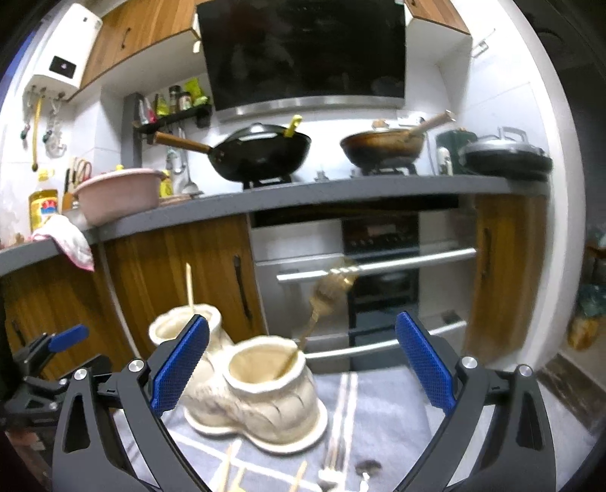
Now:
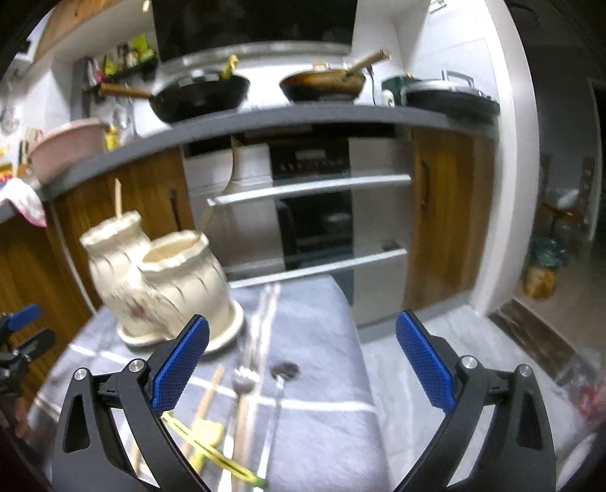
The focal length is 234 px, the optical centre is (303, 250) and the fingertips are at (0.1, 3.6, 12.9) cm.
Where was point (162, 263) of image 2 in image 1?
[260, 385]
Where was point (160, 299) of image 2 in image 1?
[253, 414]
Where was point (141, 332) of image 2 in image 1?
[214, 422]
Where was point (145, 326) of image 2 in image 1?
[221, 419]
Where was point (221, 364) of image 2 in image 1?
[304, 461]
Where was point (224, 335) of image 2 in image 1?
[309, 436]
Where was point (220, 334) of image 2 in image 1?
[305, 435]
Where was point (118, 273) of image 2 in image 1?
[199, 378]
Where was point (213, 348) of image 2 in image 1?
[297, 449]
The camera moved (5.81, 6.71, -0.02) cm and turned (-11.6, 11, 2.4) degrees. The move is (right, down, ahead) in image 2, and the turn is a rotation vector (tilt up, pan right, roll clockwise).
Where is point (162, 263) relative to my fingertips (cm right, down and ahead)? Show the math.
Same point in image 1: (260, 385)
Lens distortion: too large to triangulate
Depth by eye ≈ 17.6 cm
Right of the camera ≈ -12.3 cm
Down from the camera ≈ 1.1 cm
Offset = (right, down, depth) − fingertips = (-12.3, 1.1, 17.6) − (0.1, 3.6, 12.9) = (-12.4, -2.5, 4.7) cm
Between the fingers? no
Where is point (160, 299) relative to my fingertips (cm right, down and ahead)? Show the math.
Same point in image 1: (253, 414)
Lens distortion: too large to triangulate
Depth by eye ≈ 18.0 cm
Right of the camera ≈ -13.0 cm
Down from the camera ≈ 4.5 cm
Offset = (right, down, depth) − fingertips = (-13.0, 4.5, 18.0) − (0.1, 3.6, 12.9) = (-13.1, 0.9, 5.1) cm
Between the fingers? no
